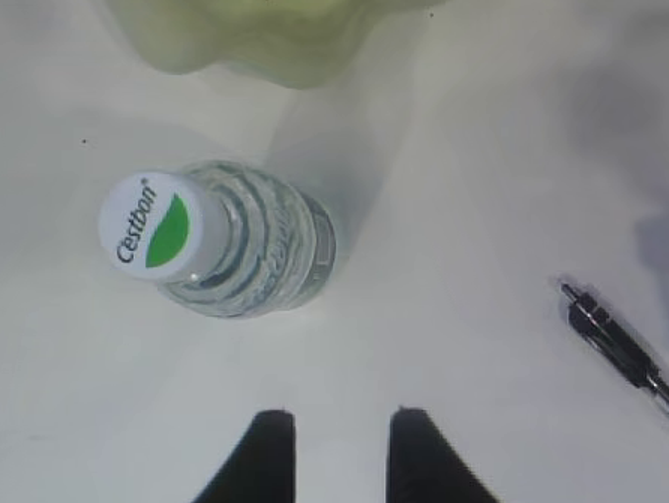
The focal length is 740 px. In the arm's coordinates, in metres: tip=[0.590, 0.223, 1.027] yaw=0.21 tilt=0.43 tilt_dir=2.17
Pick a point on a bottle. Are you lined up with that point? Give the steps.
Bottle: pixel (230, 240)
Going straight down, the gripper lands at: (420, 349)
Gap right in the picture ≈ -0.049 m
Gap up in the picture ≈ 0.043 m
Picture right, in the arm's axes = (cos(yaw), sin(yaw)) = (cos(0.21), sin(0.21)) = (0.978, 0.208)
Picture up, in the arm's axes = (-sin(yaw), cos(yaw)) = (-0.208, 0.978)
Move = gap right × picture right + gap up × picture up = -0.049 × (0.978, 0.208) + 0.043 × (-0.208, 0.978) = (-0.057, 0.032) m
Target = tip + move = (0.590, 0.223) + (-0.057, 0.032) = (0.533, 0.255) m
Length of the move = √((-0.057)² + 0.032²) = 0.065 m
Lined up (within 0.02 m)? 0.065 ≥ 0.02, so no
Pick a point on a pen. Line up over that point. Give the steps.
Pen: pixel (590, 317)
Going straight down, the gripper lands at: (420, 349)
Gap right in the picture ≈ 0.079 m
Gap up in the picture ≈ 0.017 m
Picture right, in the arm's axes = (cos(yaw), sin(yaw)) = (cos(0.21), sin(0.21)) = (0.978, 0.208)
Picture up, in the arm's axes = (-sin(yaw), cos(yaw)) = (-0.208, 0.978)
Move = gap right × picture right + gap up × picture up = 0.079 × (0.978, 0.208) + 0.017 × (-0.208, 0.978) = (0.074, 0.033) m
Target = tip + move = (0.590, 0.223) + (0.074, 0.033) = (0.664, 0.256) m
Length of the move = √(0.074² + 0.033²) = 0.081 m
Lined up before the move (within 0.02 m)? 0.081 ≥ 0.02, so no
